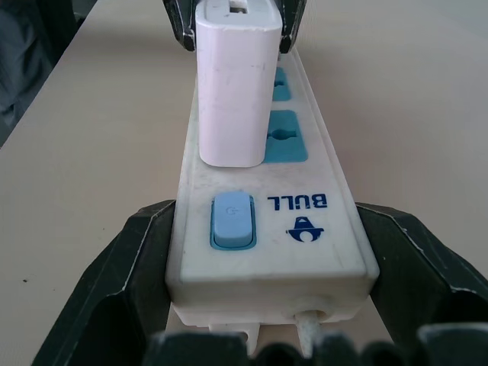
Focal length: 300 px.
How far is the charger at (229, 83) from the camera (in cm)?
8.6
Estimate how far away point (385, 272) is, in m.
0.077
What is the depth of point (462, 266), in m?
0.061
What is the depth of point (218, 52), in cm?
7.9
